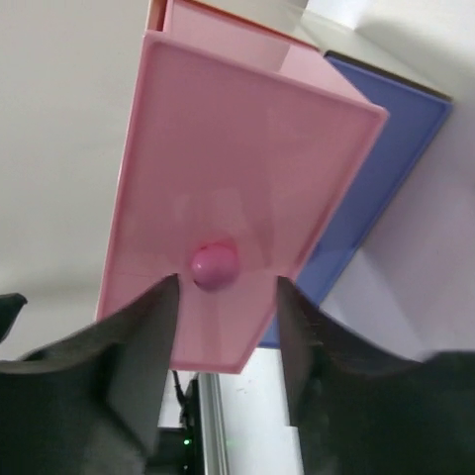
Input: Locate the pink knob in 3D relative to the camera. Output x, y, z in cm, where the axes are x right, y down, z forward.
Output: [-1.0, 1.1, 14.8]
